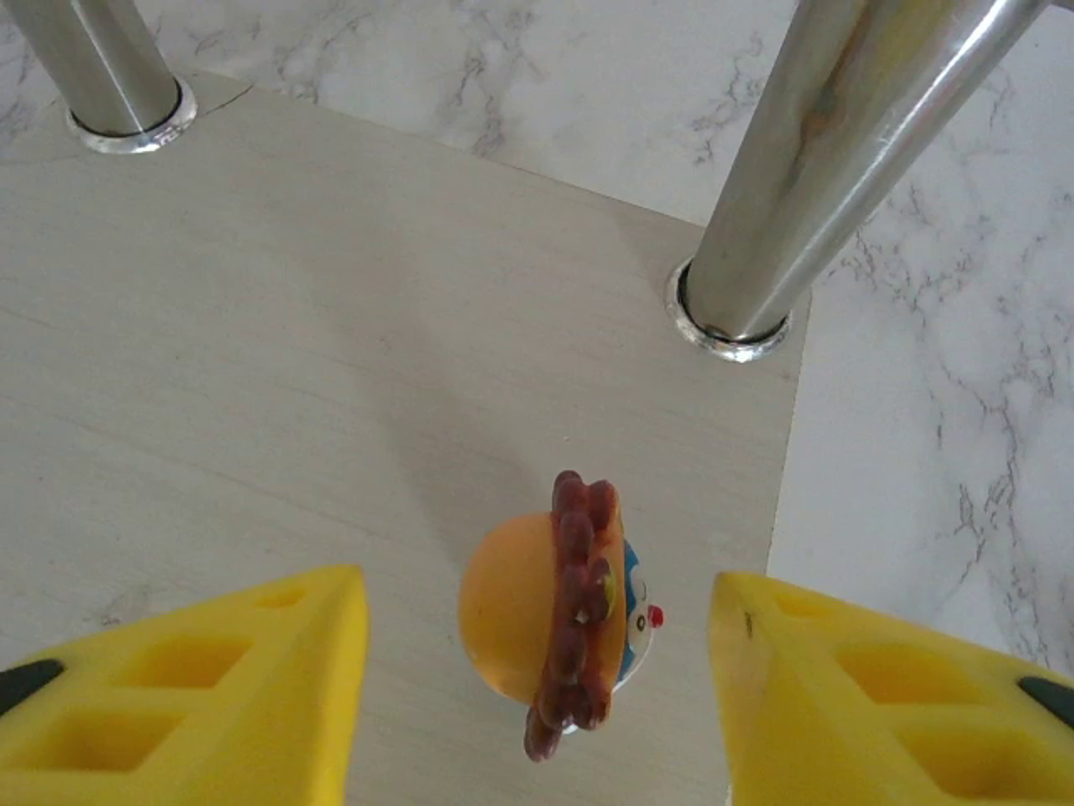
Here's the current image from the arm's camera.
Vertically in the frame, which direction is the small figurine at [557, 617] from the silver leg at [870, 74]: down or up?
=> down
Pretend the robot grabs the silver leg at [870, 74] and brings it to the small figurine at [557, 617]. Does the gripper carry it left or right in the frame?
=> left
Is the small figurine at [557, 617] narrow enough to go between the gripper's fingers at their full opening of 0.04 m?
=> yes
